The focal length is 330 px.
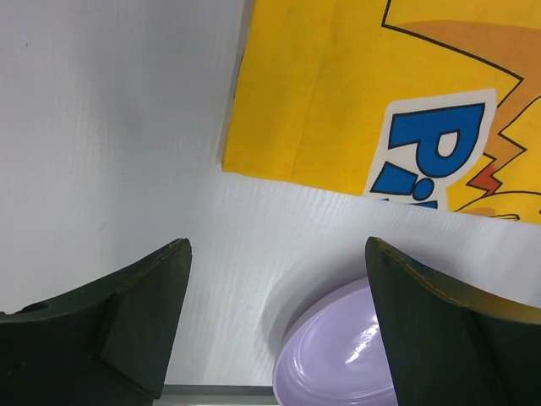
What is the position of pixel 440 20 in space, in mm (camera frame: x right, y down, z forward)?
(92, -102, 182)

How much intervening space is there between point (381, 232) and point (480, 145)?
9.0cm

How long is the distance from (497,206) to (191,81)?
24.2 cm

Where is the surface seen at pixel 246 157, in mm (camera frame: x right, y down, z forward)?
(-17, -28, 203)

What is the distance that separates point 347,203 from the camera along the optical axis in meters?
0.232

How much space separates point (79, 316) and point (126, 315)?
0.83 inches

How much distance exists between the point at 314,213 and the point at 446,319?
15.7 centimetres

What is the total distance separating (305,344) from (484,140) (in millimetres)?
214

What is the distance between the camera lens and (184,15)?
0.533ft

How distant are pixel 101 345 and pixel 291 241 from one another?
0.568ft

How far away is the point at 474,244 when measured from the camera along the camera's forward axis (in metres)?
0.272

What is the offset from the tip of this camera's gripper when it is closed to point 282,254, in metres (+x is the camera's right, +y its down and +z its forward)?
(0.005, 0.018, 0.096)

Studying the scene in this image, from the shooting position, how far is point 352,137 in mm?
208

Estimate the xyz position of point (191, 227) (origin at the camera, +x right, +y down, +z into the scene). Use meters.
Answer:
(-0.056, 0.016, 0.222)

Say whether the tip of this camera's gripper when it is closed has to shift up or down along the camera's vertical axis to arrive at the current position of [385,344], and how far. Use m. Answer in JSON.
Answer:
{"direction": "down", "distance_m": 0.034}

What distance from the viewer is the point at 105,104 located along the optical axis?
17.7 centimetres

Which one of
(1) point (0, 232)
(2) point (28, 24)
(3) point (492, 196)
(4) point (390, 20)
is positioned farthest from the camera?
(3) point (492, 196)

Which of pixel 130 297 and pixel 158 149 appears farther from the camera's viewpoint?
pixel 158 149

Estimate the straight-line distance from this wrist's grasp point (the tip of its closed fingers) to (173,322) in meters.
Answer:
0.053

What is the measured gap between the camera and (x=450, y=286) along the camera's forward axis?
0.293ft

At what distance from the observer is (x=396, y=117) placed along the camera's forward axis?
20.6 centimetres

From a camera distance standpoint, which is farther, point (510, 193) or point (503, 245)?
point (503, 245)

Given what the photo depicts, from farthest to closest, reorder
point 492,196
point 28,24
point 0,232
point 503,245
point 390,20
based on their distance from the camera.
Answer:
point 503,245 → point 492,196 → point 0,232 → point 390,20 → point 28,24

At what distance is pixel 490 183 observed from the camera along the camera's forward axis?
244 mm

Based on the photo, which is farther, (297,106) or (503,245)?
(503,245)

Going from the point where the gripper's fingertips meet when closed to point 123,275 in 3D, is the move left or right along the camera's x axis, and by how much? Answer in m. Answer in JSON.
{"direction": "left", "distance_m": 0.047}

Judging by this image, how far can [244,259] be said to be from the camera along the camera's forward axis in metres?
0.242
